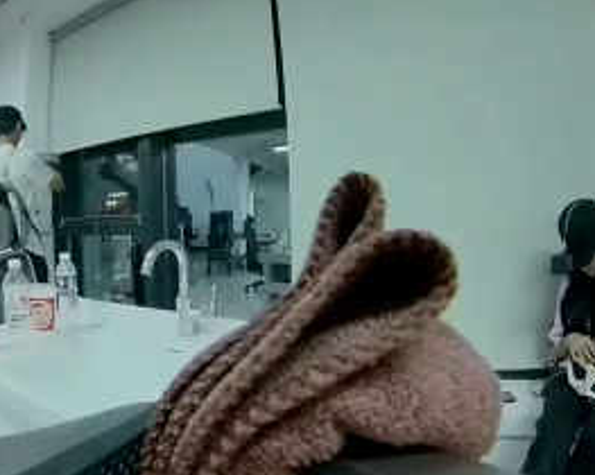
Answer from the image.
### Say which is nearer to the lens: the surface at 442,78 or the surface at 188,89.
The surface at 442,78.

### what is distance of the surface at 501,263 to the camera
A rough figure will do.
4 feet.

### Which is the closer of the two, the surface at 107,222 or the surface at 516,209?
The surface at 516,209.

### Give an estimate of the distance between the surface at 501,263 and the surface at 132,150. A rough figure will do.
7 feet.

### Is the surface at 132,150 further away from the camera than the surface at 406,53? Reply YES or NO.
YES.

### Please give distance of the surface at 188,89 from the surface at 107,222. A rough figure will do.
3 feet.

